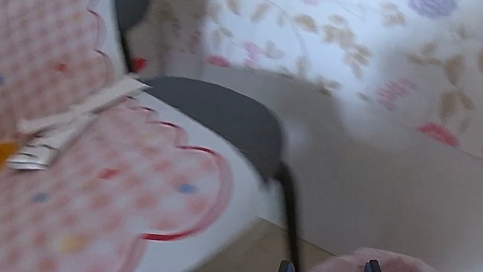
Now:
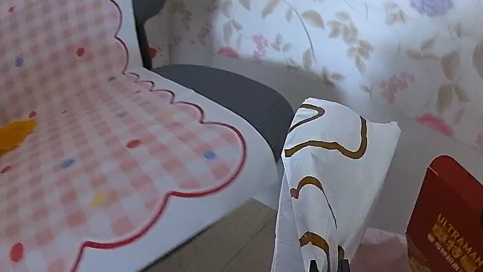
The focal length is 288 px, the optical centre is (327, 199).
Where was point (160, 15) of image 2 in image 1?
[148, 24]
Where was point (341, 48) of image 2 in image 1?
[337, 54]
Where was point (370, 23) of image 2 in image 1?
[366, 26]
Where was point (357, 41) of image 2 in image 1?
[354, 46]
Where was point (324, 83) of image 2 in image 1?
[320, 92]
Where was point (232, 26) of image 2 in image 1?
[221, 33]
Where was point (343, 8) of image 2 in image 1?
[337, 11]
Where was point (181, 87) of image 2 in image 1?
[163, 104]
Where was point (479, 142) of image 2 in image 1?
out of view
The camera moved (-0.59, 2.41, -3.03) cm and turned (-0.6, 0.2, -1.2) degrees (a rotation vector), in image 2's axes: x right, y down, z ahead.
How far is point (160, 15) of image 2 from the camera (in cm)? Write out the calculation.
Match in image 1: (148, 24)
Lens distortion: too large to triangulate
Depth ≈ 57.7 cm
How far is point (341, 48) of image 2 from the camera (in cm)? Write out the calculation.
Match in image 1: (337, 54)
Lens distortion: too large to triangulate
Depth ≈ 48.7 cm
